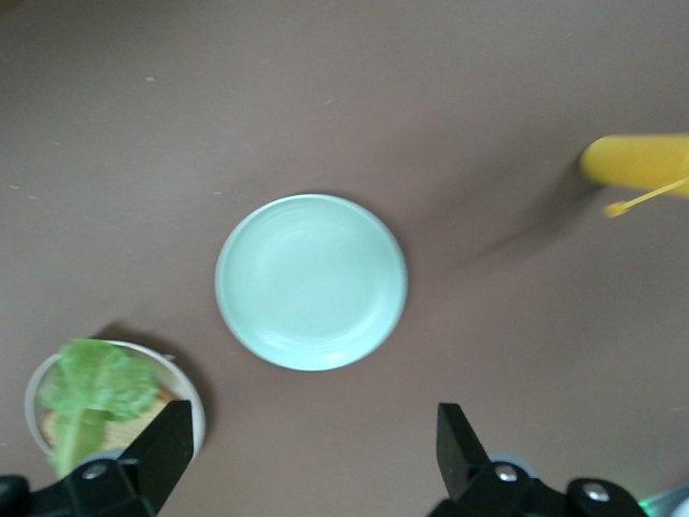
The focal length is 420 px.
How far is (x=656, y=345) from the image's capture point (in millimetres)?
508

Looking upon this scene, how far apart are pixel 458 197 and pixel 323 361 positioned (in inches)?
9.35

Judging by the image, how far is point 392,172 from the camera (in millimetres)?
440

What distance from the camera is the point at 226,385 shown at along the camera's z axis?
509mm

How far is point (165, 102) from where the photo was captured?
41.5 centimetres

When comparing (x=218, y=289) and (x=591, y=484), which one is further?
(x=218, y=289)

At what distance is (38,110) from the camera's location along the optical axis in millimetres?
414

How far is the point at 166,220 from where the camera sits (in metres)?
0.45

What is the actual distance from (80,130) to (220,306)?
0.759 ft

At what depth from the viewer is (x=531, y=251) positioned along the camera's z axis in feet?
1.54

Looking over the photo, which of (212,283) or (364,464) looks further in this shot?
(364,464)

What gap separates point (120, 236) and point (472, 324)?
0.41 metres

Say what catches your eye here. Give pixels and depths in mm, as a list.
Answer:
- yellow squeeze bottle (640,163): 359 mm
- lettuce (92,393): 458 mm

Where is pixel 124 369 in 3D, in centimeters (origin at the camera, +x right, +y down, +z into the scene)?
(-25.0, 12.3, 46.3)

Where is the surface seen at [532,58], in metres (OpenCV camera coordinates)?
(0.185, -0.201, 0.411)

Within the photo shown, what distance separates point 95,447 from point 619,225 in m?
0.66

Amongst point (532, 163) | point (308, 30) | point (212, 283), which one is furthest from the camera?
point (212, 283)

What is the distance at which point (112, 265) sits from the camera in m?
0.46
